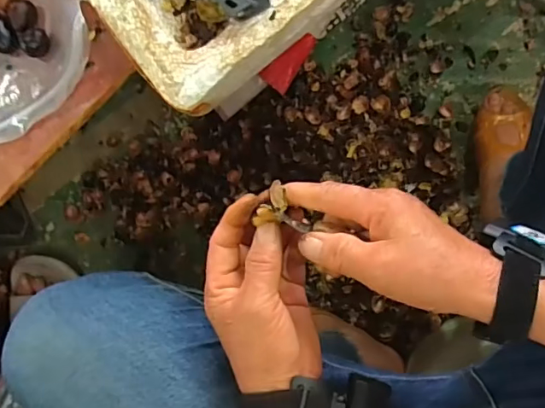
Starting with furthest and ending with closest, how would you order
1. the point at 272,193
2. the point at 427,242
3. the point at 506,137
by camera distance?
1. the point at 506,137
2. the point at 272,193
3. the point at 427,242

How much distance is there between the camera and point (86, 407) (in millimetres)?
361

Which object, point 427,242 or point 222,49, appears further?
point 222,49

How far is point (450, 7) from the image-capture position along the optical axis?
73.3 centimetres

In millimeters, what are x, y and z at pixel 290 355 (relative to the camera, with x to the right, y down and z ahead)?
(12, 99, 320)

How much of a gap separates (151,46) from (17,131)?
149mm

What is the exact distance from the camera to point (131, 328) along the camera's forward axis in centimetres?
38.3

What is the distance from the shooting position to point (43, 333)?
383 mm

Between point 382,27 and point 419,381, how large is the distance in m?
0.539

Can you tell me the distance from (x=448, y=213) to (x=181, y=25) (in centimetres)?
46.8

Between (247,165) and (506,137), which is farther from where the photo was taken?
(247,165)

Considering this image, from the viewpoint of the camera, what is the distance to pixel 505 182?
573 millimetres

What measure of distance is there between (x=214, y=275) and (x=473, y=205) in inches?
19.14

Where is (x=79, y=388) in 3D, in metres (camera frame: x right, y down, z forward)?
(-0.134, 0.132, 0.363)

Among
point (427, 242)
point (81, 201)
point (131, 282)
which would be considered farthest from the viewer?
point (81, 201)

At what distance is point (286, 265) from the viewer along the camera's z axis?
373 mm

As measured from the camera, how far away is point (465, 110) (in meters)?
0.718

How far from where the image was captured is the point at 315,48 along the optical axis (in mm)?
776

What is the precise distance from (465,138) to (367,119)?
0.477 feet

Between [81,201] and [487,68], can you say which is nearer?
[487,68]

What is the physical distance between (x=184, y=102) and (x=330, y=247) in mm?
156

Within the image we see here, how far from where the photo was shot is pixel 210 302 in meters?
0.344

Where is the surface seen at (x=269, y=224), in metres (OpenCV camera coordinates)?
(-0.001, 0.014, 0.338)
